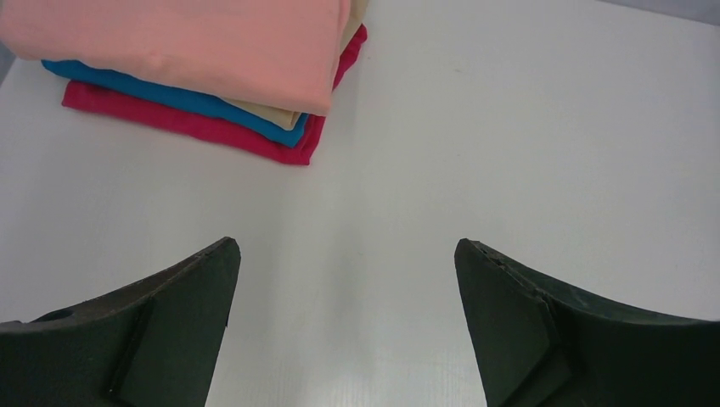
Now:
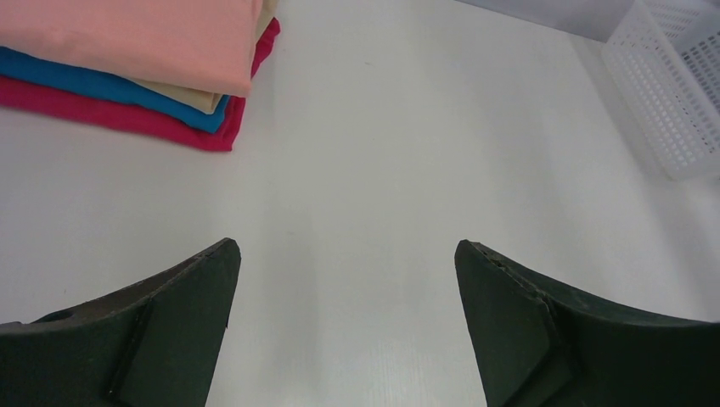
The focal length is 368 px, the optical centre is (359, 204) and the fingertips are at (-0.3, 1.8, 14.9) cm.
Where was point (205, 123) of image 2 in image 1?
[285, 138]
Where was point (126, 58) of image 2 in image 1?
[213, 79]
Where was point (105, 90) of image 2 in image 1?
[196, 105]
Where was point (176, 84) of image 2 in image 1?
[258, 103]
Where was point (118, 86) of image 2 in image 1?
[208, 102]
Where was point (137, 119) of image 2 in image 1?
[222, 131]
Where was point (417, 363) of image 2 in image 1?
out of view
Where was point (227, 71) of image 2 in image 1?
[306, 90]
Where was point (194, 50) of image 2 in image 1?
[276, 69]
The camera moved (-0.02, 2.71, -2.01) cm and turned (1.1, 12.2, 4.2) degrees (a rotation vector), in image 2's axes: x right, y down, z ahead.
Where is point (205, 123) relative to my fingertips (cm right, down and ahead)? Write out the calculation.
Same point in image 1: (285, 138)
Lens distortion: small
Corrected for the turn = (285, 138) rotated by (-1.1, -12.2, -4.2) degrees = (194, 150)
Disparity in y = 150 - 123 = 27 px
Pixels from centre = 150 - 204 = -54 px
Depth = (focal length × move down - pixels from centre × move ahead) / disparity = (368 × 2.71 - (-54) × (-2.01)) / 27 = (997.28 - 108.54) / 27 = 888.74 / 27 = 32.9 cm
Right of the camera = (x - centre x) × depth / focal length = (205 - 359) × 32.9 / 368 = -13.8 cm
Down from the camera = (y - centre y) × depth / focal length = (123 - 204) × 32.9 / 368 = -7.2 cm
Offset = (right, down, depth) - fingertips = (-13.8, -7.2, 32.9) - (-0.3, 1.8, 14.9) = (-13.5, -9.0, 18.0) cm
Between the fingers? no
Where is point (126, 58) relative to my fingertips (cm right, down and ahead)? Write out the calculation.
Same point in image 1: (213, 79)
Lens distortion: small
Corrected for the turn = (213, 79) rotated by (-1.1, -12.2, -4.2) degrees = (104, 88)
Disparity in y = 88 - 58 = 30 px
Pixels from centre = 88 - 204 = -116 px
Depth = (focal length × move down - pixels from centre × move ahead) / disparity = (368 × 2.71 - (-116) × (-2.01)) / 30 = (997.28 - 233.16) / 30 = 764.12 / 30 = 25.5 cm
Right of the camera ≈ -16.4 cm
Down from the camera ≈ -10.3 cm
Offset = (right, down, depth) - fingertips = (-16.4, -10.3, 25.5) - (-0.3, 1.8, 14.9) = (-16.1, -12.1, 10.6) cm
Between the fingers? no
